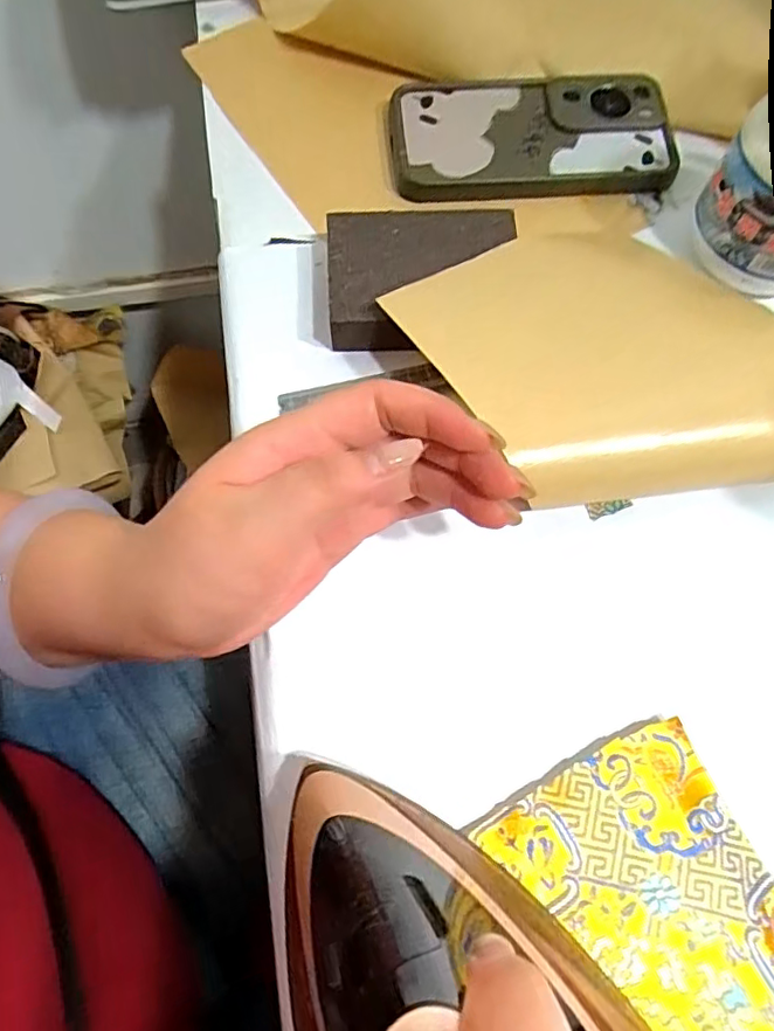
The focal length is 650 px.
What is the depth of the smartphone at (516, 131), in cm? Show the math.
Edges: (389, 145), (674, 136)
Physical size across the line of sight ~ 16.4 cm
Size in the image = sqrt((674 - 389)**2 + (145 - 136)**2) = 285 px
Distance from the camera = focal length * physical size / size in the image = 650 * 16.4 / 285 = 37.4 cm
